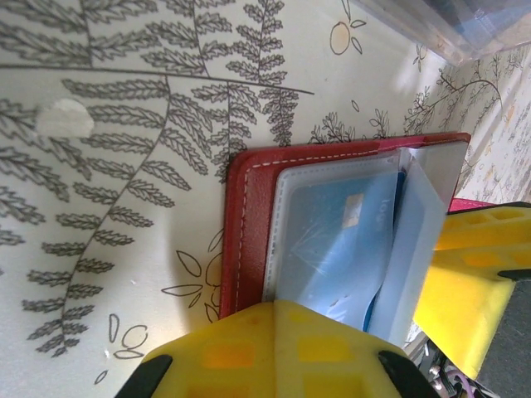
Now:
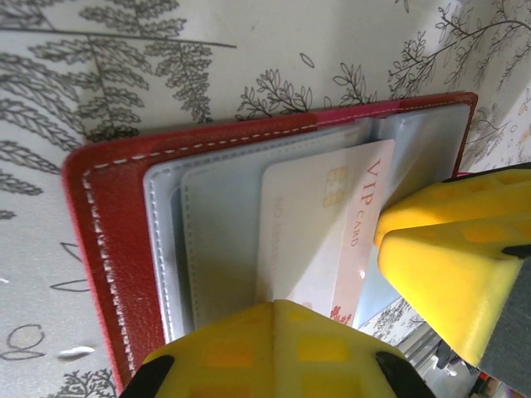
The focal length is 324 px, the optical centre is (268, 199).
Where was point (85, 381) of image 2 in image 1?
hidden
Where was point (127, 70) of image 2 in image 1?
[245, 109]
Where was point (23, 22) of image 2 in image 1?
[192, 71]
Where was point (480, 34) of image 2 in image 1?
[463, 89]
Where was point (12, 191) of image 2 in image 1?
[156, 203]
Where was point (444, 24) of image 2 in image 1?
[441, 81]
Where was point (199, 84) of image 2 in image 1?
[287, 122]
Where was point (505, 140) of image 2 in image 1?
[475, 176]
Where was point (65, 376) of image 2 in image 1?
hidden
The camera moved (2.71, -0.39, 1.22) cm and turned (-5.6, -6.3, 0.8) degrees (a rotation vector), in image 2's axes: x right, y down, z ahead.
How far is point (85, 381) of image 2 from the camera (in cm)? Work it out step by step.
Same point in image 1: hidden, so can't triangulate
Depth by eye ≈ 7.6 cm
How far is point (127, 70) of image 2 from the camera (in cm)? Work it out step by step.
Same point in image 1: (245, 109)
Lens distortion: small
Corrected for the turn = (245, 109) rotated by (5.6, 6.3, -0.8) degrees = (279, 74)
Shift in x = 279 − 127 = 152 px
Pixels from centre = 279 − 268 = 11 px
Depth = (focal length × move right − pixels from centre × move ahead) ÷ shift = (324 × 2.71 − 11 × 1.22) ÷ 152 = (878.04 − 13.42) ÷ 152 = 864.62 ÷ 152 = 5.7 cm
